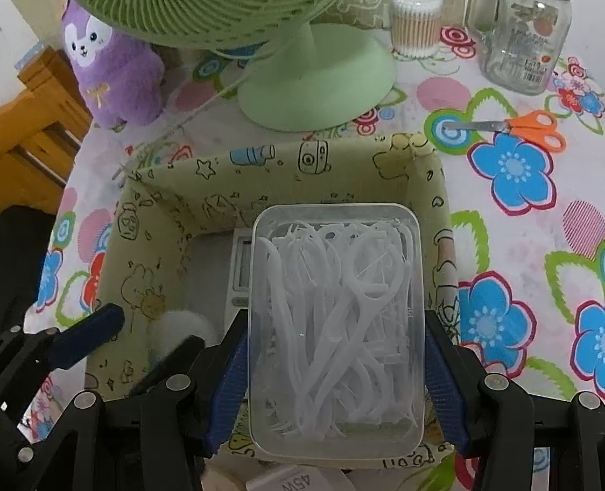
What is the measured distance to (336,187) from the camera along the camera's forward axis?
19.2 cm

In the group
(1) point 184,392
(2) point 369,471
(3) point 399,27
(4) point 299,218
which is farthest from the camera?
(3) point 399,27

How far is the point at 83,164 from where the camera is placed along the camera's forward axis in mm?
383

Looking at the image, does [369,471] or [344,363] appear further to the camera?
[369,471]

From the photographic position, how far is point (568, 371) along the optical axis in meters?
0.172

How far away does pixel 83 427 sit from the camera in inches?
2.29

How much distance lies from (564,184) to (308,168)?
233 mm

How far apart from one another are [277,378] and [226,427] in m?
0.032

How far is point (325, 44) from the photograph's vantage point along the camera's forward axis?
312 mm

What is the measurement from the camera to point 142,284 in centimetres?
20.5

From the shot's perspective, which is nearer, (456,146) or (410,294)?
(410,294)

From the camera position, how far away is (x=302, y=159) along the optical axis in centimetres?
17.5

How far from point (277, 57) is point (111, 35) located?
0.199m

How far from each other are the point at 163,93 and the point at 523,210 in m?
0.445

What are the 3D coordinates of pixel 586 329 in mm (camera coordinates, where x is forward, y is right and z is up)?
(178, 215, -69)

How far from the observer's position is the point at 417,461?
105 millimetres

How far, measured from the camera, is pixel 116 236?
188 millimetres

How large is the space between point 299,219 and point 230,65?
0.347 metres

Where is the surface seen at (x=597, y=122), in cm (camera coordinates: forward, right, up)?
(23.3, 31.6, 13.3)

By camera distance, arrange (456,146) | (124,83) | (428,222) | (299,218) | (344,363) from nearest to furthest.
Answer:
(344,363) < (299,218) < (428,222) < (456,146) < (124,83)

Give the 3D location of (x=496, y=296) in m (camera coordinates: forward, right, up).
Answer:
(0.210, 0.140, -0.038)

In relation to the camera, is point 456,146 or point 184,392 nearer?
point 184,392

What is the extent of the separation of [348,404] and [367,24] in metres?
0.429
